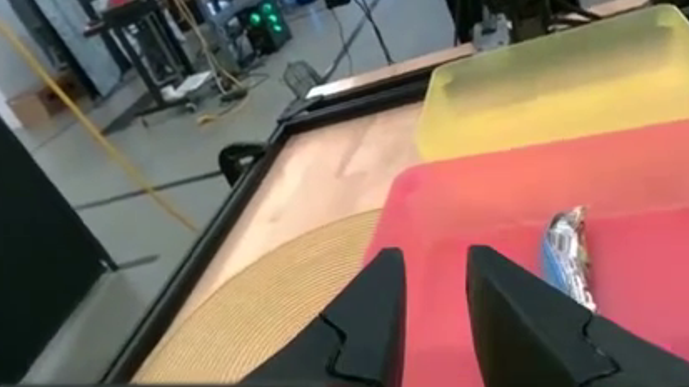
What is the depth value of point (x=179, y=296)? It's roughly 55.4 centimeters from the lens.
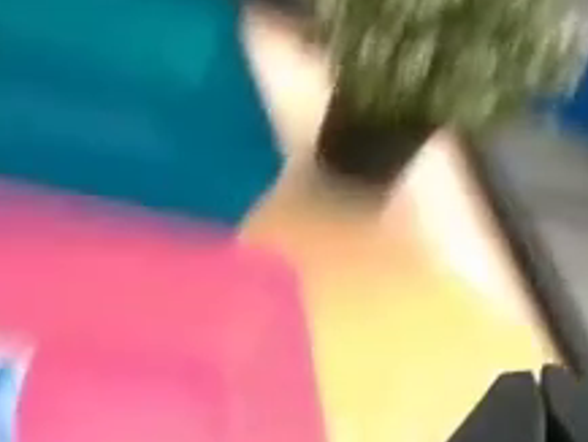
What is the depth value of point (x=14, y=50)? It's roughly 56.5 centimeters from the lens.
